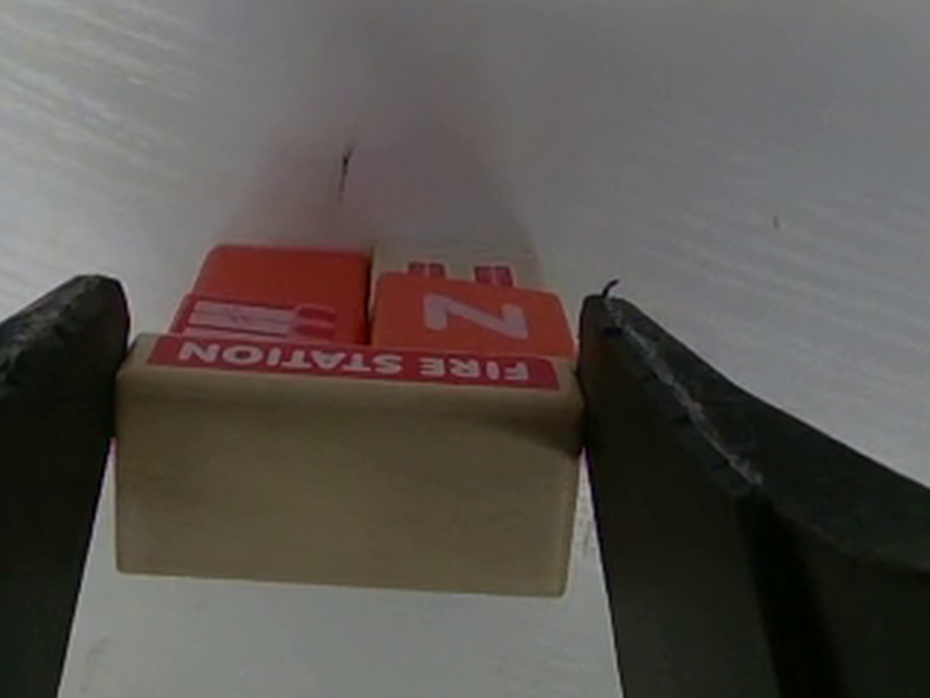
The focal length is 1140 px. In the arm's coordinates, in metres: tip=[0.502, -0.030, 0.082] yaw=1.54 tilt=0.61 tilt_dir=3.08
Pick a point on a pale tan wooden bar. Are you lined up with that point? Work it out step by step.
Pale tan wooden bar: pixel (349, 488)
Going straight down, the gripper lands at: (347, 314)
Gap right in the image ~ 0.000 m
Gap up in the image ~ -0.019 m
Image right, in the arm's axes = (cos(yaw), sin(yaw)) = (cos(1.54), sin(1.54)) = (0.031, 1.000)
Image up, in the arm's axes = (-sin(yaw), cos(yaw)) = (-1.000, 0.031)
Move = gap right * image right + gap up * image up = 0.000 * (0.031, 1.000) + (-0.019) * (-1.000, 0.031) = (0.019, -0.001) m
Target = tip + move = (0.502, -0.030) + (0.019, -0.001) = (0.521, -0.031) m
Distance to move = sqrt(0.019**2 + (-0.001)**2) = 0.019 m
Lined up (within 0.02 m)? 0.019 < 0.02, so yes
